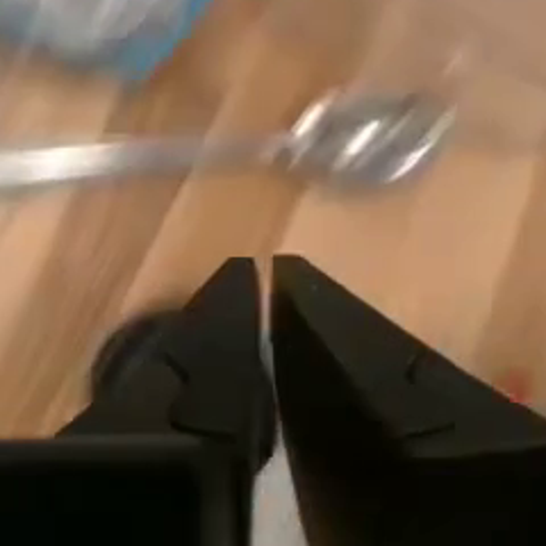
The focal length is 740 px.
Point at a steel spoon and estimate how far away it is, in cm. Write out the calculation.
Position in the image: (365, 137)
Opposite edges: (45, 146), (443, 139)
Size in the image = √((443 − 45)² + (146 − 139)²) = 398 px
True size ≈ 15.4 cm
Depth = focal length × true size / size in the image = 740 × 15.4 / 398 = 28.6 cm
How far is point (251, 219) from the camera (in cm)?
28.7
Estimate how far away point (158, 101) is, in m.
0.290
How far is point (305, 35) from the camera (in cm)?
30.8
